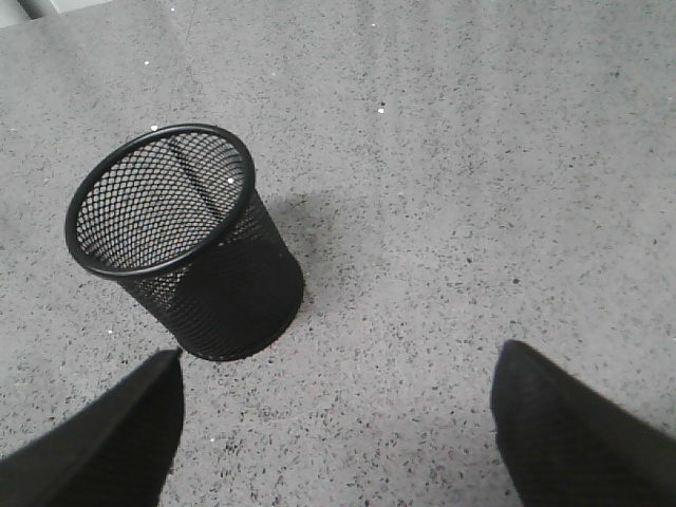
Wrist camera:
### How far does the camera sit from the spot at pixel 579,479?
roughly 79 millimetres

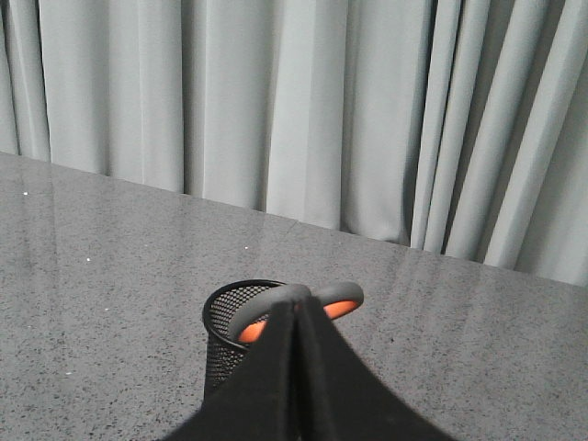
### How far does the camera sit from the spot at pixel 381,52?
roughly 673 millimetres

